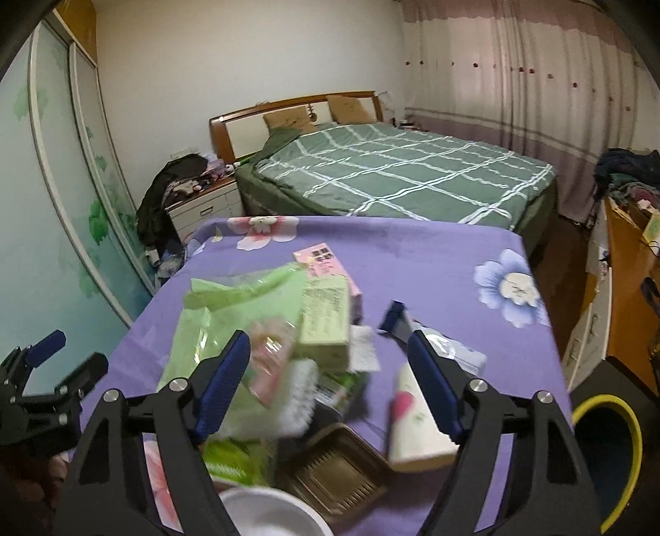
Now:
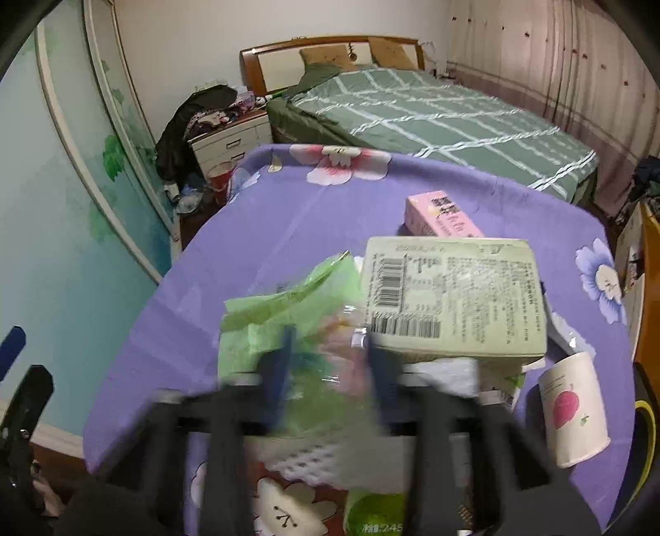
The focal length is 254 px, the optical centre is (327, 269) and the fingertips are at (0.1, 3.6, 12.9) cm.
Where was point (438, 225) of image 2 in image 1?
[311, 271]
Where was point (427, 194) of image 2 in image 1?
[311, 248]
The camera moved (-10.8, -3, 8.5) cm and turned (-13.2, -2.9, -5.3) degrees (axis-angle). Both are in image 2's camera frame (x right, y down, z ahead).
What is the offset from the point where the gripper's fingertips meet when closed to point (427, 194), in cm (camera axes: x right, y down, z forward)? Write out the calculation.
Same point in image 1: (311, 248)
Lens distortion: too large to triangulate
Estimated depth ≈ 25.5 cm
Right of the camera ≈ 11.0 cm
Down from the camera ≈ -8.3 cm
From the fingertips = (right, down, depth) − fingertips = (11.0, -8.3, 25.5) − (0.1, 3.6, 12.9) = (10.9, -11.9, 12.6) cm
Is that point where the fingertips would close? no
